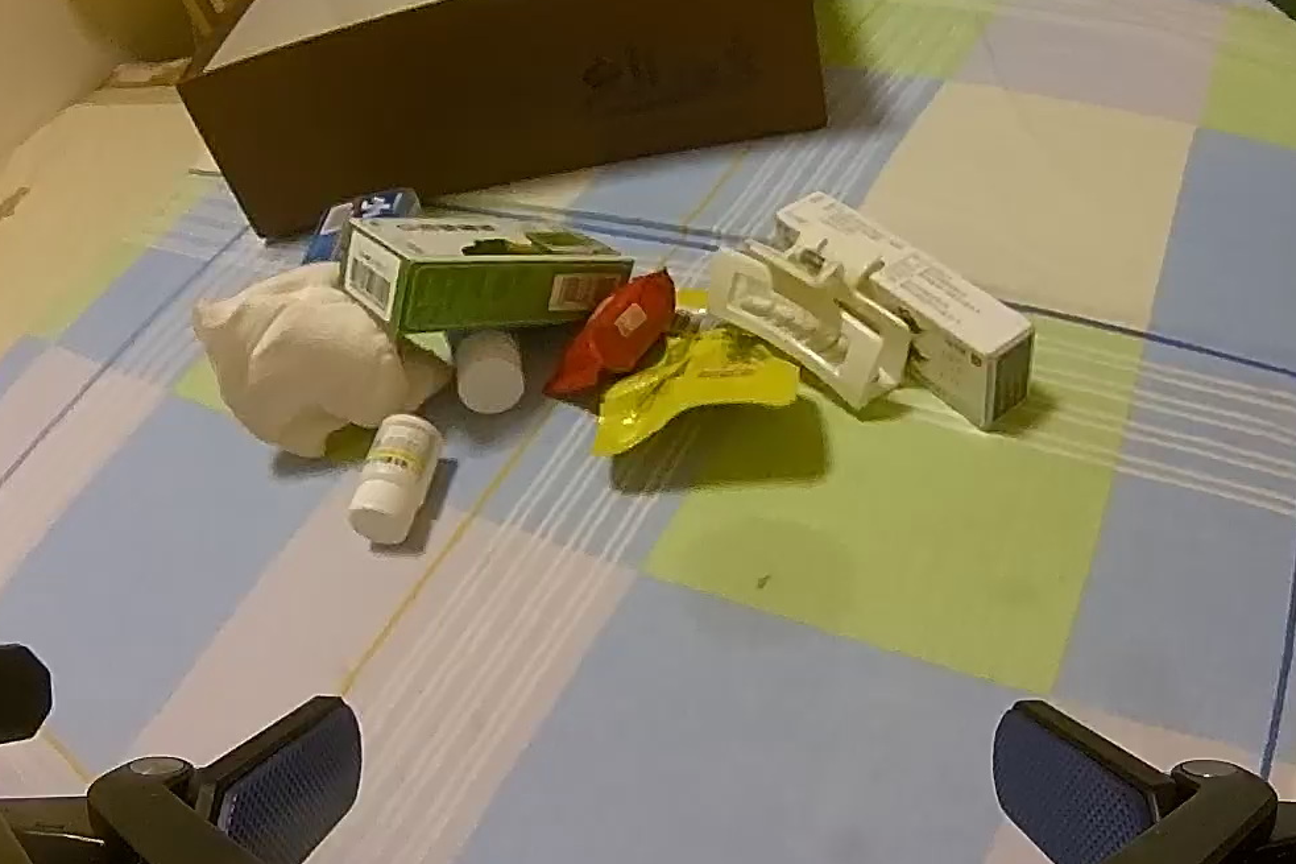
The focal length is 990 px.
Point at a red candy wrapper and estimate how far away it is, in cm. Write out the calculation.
Location: (638, 313)
Edges: (563, 395), (670, 277)
Span in the image = √((670 − 563)² + (395 − 277)²) = 159 px
Actual span ≈ 6.5 cm
Distance = focal length × actual span / span in the image = 990 × 6.5 / 159 = 40.5 cm
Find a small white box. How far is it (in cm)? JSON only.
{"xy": [968, 360], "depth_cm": 34.2}
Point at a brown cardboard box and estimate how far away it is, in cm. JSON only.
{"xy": [595, 3], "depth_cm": 43.7}
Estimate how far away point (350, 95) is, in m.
0.47
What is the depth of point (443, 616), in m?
0.35
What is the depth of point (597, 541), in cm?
35.9
